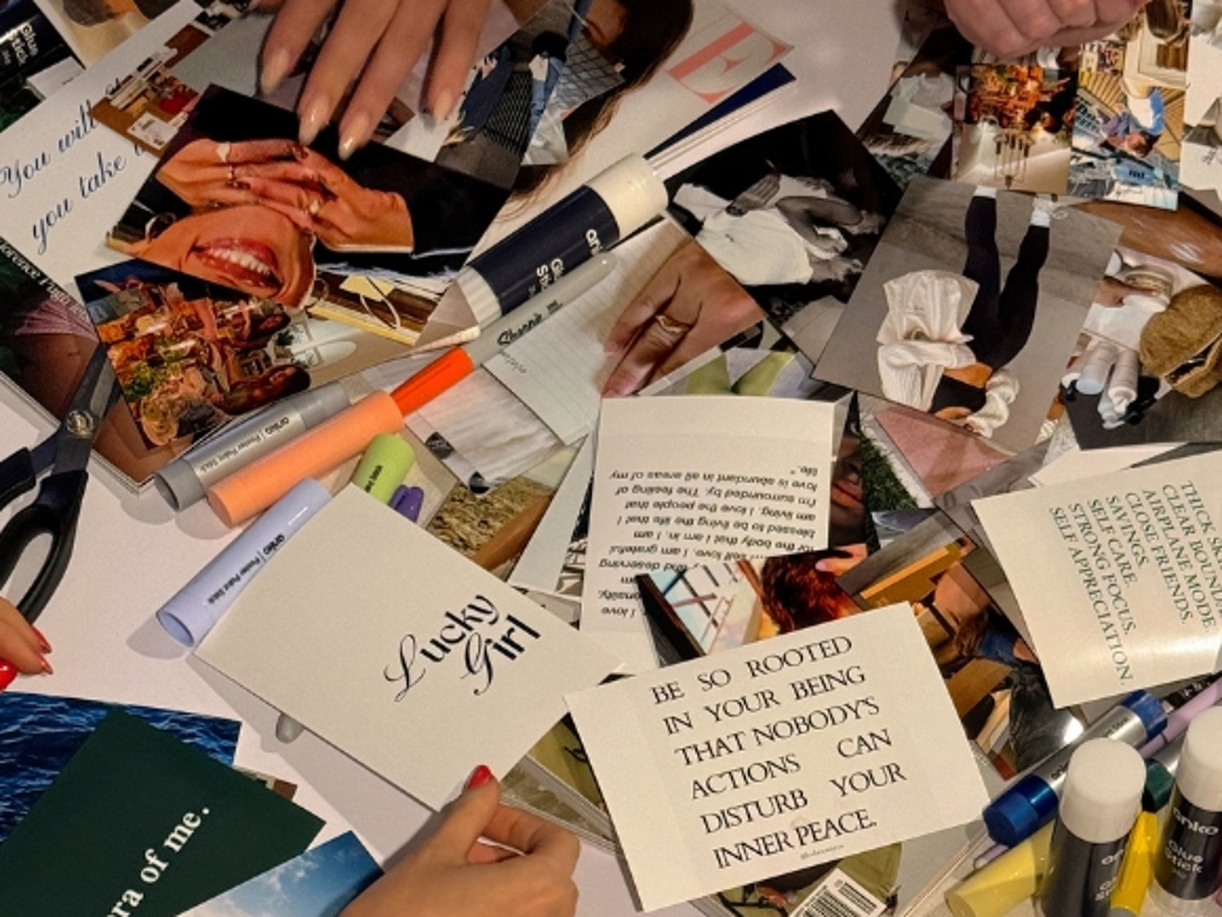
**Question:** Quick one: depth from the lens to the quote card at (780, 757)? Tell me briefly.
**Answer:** Close to 0.989 m.

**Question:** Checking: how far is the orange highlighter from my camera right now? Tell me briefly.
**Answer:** The orange highlighter sits about 1.052 m away.

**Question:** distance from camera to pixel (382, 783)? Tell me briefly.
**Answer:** Depth: 1.000 m.

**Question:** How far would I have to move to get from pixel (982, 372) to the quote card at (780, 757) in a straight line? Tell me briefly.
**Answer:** Close to 0.200 m.

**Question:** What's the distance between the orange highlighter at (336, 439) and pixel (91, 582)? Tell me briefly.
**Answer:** That's roughly 0.116 m.

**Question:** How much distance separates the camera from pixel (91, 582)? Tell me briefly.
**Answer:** 1.039 m.

